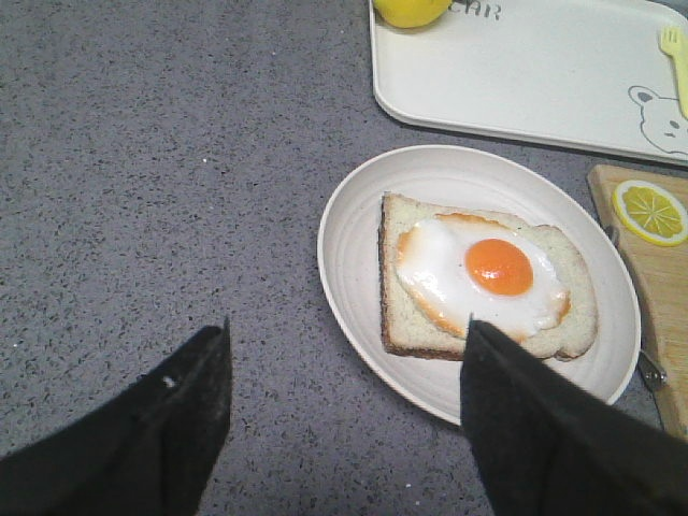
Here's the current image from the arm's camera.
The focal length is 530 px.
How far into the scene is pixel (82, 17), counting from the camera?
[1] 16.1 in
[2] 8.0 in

[1]

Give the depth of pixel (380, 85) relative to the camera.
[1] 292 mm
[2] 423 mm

[2]

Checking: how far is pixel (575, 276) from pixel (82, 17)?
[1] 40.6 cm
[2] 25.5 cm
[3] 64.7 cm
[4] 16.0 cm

[1]

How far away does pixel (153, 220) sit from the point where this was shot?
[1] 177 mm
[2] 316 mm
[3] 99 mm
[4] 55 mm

[2]

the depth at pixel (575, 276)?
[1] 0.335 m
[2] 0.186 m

[1]

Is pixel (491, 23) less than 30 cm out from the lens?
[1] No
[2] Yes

[1]

